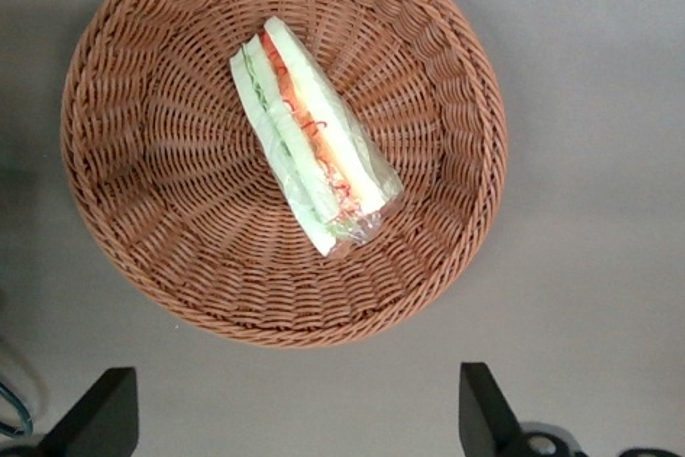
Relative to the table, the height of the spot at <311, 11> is 1.7 cm.
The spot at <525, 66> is 0.0 cm above the table.
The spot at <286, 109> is 8.2 cm above the table.
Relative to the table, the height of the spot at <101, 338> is 0.0 cm.
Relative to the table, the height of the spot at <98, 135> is 4.2 cm.
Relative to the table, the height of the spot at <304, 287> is 2.1 cm.
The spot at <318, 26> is 1.8 cm above the table.
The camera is 40.5 cm above the table.
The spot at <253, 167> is 1.7 cm above the table.
